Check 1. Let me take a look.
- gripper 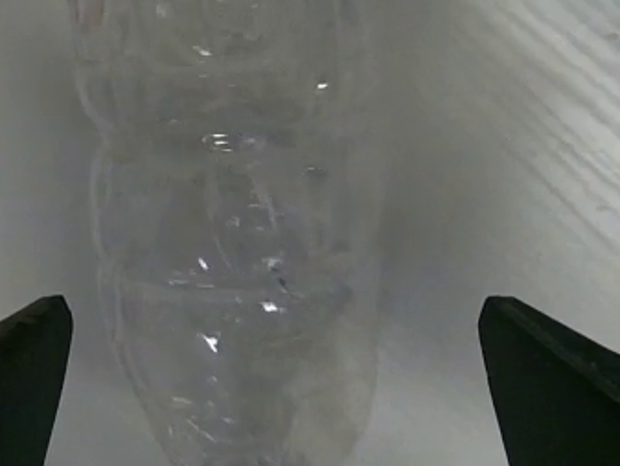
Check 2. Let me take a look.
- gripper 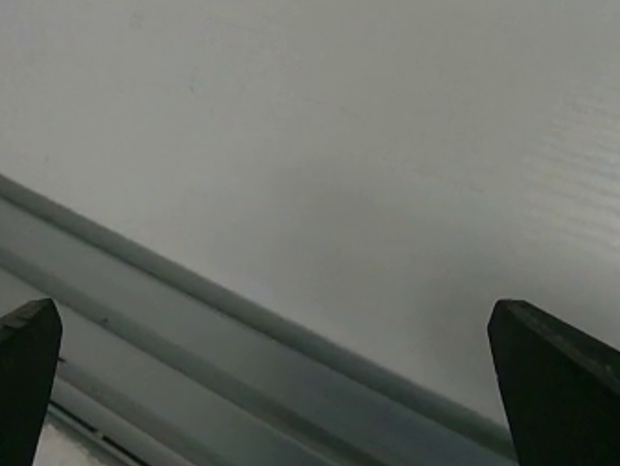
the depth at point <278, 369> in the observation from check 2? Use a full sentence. Point <278, 369> in the observation from check 2 sits 25.0 cm from the camera.
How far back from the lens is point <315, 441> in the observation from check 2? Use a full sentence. Along the camera's viewing axis, point <315, 441> in the observation from check 2 is 24.4 cm out.
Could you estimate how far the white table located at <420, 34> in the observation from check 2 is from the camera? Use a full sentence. The estimated depth of the white table located at <420, 34> in the observation from check 2 from the camera is 23.5 cm.
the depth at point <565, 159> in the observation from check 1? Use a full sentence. The photo places point <565, 159> in the observation from check 1 at a depth of 18.2 cm.
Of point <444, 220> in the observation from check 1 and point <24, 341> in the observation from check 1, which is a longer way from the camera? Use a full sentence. From the camera's viewpoint, the farther of point <444, 220> in the observation from check 1 and point <24, 341> in the observation from check 1 is point <444, 220> in the observation from check 1.
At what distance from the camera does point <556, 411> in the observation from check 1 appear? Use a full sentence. Relative to the camera, point <556, 411> in the observation from check 1 sits at a depth of 10.9 cm.
